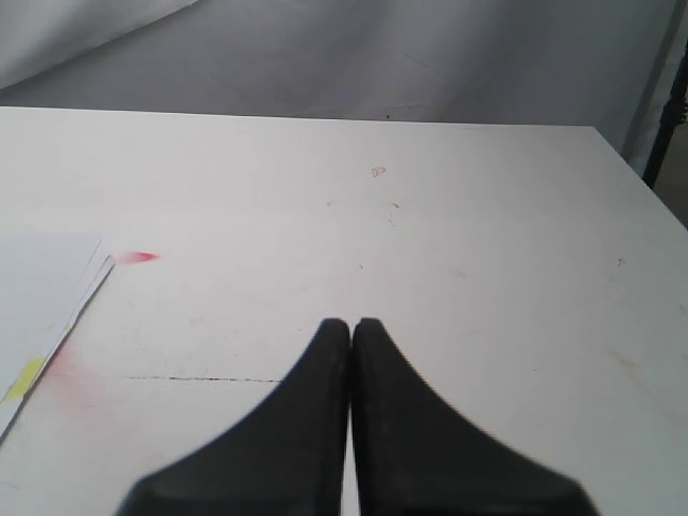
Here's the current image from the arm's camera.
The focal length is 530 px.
<question>The surface at (x=256, y=213): more than 20 cm from the lens or not? True or false?</question>
<answer>true</answer>
<question>The surface at (x=79, y=436): more than 20 cm from the lens or not? True or false?</question>
<answer>true</answer>
<question>The surface at (x=461, y=19): more than 100 cm from the lens or not? True or false?</question>
<answer>false</answer>
<question>The surface at (x=366, y=343): more than 20 cm from the lens or not? True or false?</question>
<answer>false</answer>
